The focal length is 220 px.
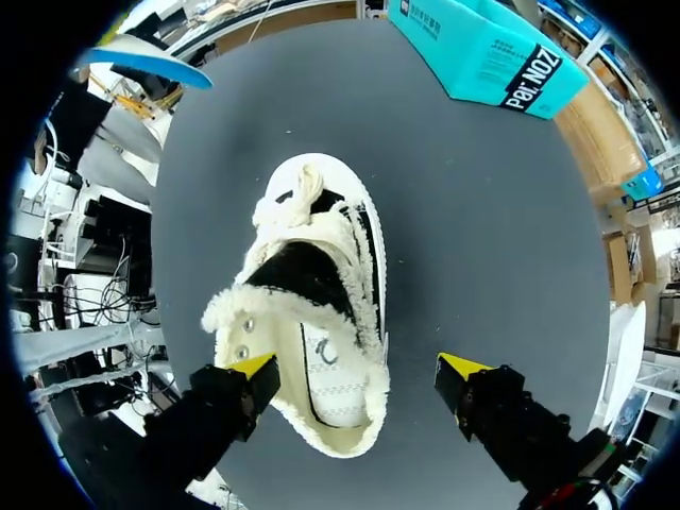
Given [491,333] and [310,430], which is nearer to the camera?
[310,430]

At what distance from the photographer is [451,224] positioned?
20.7 centimetres

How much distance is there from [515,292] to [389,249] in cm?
15.3

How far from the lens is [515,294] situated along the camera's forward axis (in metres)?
0.199

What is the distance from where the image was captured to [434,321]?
0.200m

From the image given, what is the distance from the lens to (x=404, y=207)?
0.209 metres

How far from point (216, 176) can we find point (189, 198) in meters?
0.047

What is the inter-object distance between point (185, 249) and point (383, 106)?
0.976 feet

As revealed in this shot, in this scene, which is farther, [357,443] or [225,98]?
[225,98]

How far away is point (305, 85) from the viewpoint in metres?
0.227

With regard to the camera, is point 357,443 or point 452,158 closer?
point 357,443

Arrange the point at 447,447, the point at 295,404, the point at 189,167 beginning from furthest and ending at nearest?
the point at 189,167
the point at 447,447
the point at 295,404

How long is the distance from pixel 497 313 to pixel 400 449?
7.41 inches

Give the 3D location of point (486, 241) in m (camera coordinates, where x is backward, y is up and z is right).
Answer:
(-0.205, 0.030, 0.139)

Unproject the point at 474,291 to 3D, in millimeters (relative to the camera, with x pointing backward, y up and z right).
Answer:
(-201, -21, 121)

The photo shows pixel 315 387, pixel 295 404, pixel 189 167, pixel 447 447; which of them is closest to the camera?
pixel 295 404

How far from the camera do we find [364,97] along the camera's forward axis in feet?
0.729

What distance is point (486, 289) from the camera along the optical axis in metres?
0.201

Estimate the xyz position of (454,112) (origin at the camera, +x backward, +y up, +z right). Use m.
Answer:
(-0.219, 0.210, 0.133)

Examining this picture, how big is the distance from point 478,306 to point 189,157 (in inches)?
16.22

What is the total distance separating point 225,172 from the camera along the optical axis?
218 millimetres

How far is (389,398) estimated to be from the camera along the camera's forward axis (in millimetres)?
196

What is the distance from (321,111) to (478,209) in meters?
0.218
